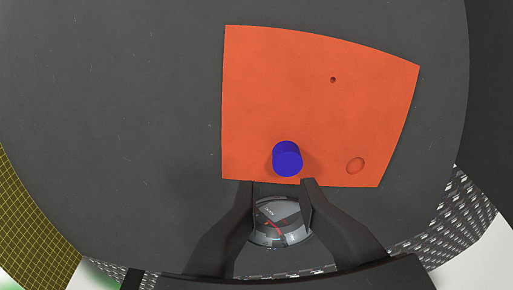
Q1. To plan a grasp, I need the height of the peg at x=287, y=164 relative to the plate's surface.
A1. Around 2.1 centimeters

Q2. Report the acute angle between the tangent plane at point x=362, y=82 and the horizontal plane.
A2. Around 0°

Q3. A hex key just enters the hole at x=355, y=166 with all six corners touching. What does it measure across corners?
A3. Around 2.5 centimeters

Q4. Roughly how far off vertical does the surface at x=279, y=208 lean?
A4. Around 90°

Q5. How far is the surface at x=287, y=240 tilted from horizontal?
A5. Around 59°

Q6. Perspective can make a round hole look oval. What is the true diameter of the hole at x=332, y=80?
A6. Around 0.6 centimeters

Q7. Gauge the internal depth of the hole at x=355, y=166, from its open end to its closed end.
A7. Around 0.5 centimeters

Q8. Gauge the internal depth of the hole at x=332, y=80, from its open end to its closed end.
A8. Around 0.4 centimeters

